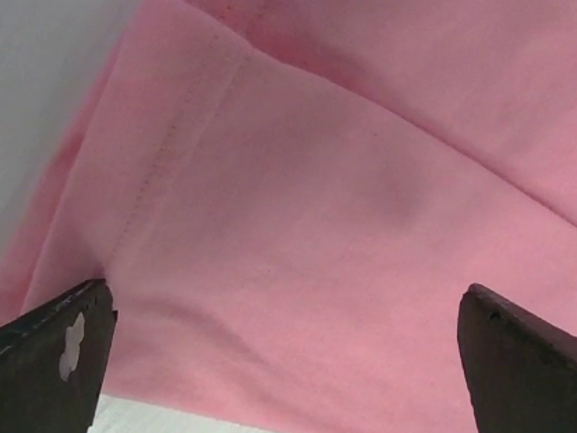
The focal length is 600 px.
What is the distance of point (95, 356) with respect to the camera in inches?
5.38

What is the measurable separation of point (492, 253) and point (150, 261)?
0.336ft

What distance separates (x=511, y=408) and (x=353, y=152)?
0.071 metres

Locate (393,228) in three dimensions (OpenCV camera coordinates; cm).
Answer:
(2.9, 0.3, 16.8)

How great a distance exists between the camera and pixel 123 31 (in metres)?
0.127

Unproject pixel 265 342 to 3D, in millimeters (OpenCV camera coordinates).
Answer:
(-7, 37, 176)

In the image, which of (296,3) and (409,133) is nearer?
(296,3)

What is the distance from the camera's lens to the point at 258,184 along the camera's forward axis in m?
0.151

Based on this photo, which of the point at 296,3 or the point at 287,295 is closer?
the point at 296,3

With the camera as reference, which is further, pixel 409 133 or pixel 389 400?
pixel 389 400

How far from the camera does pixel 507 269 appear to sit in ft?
0.617

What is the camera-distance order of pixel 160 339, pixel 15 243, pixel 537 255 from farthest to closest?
pixel 537 255
pixel 160 339
pixel 15 243

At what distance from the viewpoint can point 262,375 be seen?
18.1cm

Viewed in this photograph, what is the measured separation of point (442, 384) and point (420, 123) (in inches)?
3.97

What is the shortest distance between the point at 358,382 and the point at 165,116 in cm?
11.0

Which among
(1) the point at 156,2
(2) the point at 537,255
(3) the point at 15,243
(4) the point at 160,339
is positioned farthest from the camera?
(2) the point at 537,255

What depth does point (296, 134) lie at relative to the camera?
0.147 meters

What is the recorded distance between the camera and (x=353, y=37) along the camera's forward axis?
139 mm

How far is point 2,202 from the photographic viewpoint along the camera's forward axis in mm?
139

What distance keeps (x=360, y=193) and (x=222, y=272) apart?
0.140 feet

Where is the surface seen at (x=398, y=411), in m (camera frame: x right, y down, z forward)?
(0.039, 0.069, 0.209)

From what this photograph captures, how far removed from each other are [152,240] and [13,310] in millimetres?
42

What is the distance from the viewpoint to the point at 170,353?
168 millimetres
